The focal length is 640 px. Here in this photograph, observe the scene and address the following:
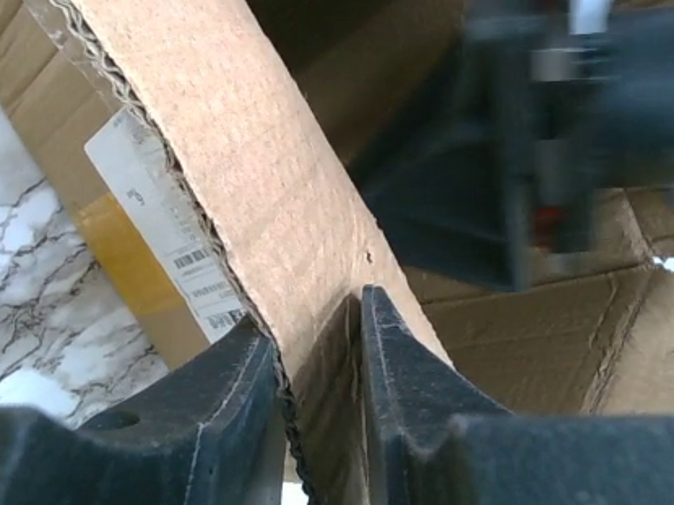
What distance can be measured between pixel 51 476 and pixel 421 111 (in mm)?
215

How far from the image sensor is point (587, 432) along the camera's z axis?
0.109 ft

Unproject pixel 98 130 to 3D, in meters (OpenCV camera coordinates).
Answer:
(-0.094, -0.048, 0.249)

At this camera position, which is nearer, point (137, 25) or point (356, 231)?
point (137, 25)

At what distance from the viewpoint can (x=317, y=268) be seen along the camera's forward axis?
136 millimetres

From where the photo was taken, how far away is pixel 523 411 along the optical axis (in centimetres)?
27.8

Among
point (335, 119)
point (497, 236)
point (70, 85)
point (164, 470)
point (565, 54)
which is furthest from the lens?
point (335, 119)

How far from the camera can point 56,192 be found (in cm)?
29.6

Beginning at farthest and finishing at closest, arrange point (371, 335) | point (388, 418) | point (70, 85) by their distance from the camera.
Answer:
point (70, 85) > point (371, 335) > point (388, 418)

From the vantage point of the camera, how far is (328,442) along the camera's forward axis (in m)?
0.127

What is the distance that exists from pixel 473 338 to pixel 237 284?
0.744ft

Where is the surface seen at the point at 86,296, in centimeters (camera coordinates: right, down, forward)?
(-11.5, 2.0, 29.5)

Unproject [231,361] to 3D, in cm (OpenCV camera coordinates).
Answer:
(-1.6, 1.7, 10.0)

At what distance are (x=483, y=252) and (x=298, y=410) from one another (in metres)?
0.121

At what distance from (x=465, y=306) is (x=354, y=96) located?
0.125 m

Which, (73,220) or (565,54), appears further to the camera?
(73,220)

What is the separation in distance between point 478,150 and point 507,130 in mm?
18

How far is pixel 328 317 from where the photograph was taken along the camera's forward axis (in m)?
0.134

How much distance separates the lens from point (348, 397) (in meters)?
0.135

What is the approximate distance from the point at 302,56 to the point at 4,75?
0.454 ft

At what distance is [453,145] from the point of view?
188 mm

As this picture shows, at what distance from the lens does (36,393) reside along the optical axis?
0.272 m

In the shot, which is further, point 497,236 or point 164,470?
point 497,236
